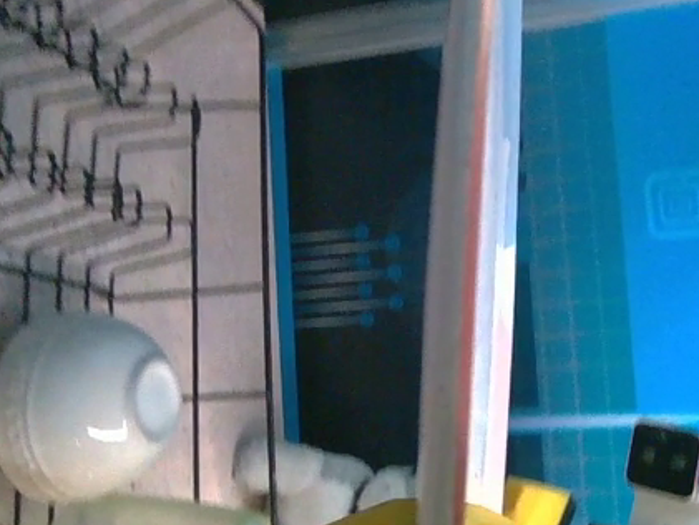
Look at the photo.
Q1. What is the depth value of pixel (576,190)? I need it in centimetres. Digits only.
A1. 74.7

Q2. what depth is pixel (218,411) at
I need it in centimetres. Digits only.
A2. 62.6

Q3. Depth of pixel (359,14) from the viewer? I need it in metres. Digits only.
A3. 0.821

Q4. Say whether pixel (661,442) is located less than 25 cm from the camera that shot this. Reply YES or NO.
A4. NO

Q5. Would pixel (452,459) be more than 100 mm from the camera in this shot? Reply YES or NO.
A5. NO

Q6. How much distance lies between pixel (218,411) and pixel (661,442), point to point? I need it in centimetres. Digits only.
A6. 41.0

